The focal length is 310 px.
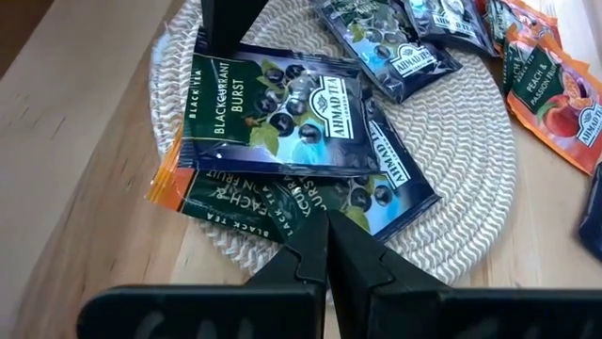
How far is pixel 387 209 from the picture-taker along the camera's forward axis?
0.127m

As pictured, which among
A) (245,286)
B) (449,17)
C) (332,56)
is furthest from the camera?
(449,17)

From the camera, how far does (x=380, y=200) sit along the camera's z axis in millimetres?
127

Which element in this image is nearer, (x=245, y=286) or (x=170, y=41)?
(x=245, y=286)

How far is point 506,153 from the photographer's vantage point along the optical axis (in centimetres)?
17.2

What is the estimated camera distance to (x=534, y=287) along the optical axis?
157 mm

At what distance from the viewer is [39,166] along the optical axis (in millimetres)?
113

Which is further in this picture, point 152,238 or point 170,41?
point 170,41

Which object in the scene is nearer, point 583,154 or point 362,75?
point 362,75

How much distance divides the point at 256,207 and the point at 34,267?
77 mm

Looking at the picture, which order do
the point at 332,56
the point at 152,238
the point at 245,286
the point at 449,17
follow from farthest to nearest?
the point at 449,17
the point at 332,56
the point at 152,238
the point at 245,286

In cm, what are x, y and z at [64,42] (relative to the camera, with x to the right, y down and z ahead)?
(-10.5, -5.7, 13.2)

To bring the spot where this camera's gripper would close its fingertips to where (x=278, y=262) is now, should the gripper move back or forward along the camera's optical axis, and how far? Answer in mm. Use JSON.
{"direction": "back", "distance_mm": 43}

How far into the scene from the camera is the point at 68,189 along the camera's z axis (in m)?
0.113

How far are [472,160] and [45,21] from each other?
0.709ft

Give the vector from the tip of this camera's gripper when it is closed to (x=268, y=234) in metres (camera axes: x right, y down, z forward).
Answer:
(-0.023, 0.004, 0.005)

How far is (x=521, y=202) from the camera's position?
169 millimetres

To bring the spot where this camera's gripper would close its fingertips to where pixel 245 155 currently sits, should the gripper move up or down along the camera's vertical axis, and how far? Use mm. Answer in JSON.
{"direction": "up", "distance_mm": 25}

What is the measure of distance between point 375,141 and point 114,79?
11.8 cm

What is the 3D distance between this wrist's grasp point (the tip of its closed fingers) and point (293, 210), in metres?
0.015

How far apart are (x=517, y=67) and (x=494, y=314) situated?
21.8 centimetres

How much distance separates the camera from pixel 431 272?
0.440 ft

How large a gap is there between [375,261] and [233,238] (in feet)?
0.218

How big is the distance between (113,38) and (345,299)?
150 millimetres

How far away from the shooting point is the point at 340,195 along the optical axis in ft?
0.399

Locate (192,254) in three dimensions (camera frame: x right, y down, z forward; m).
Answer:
(-0.042, 0.032, 0.116)

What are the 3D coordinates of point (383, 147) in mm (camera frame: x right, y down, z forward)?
(36, -11, 136)
